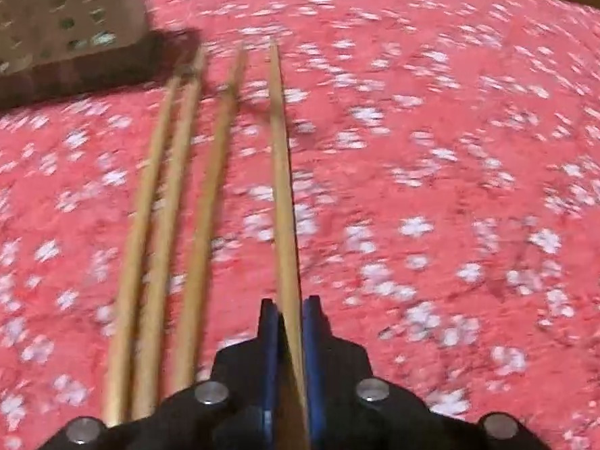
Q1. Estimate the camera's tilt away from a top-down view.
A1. 35°.

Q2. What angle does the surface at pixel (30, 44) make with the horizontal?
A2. 88°.

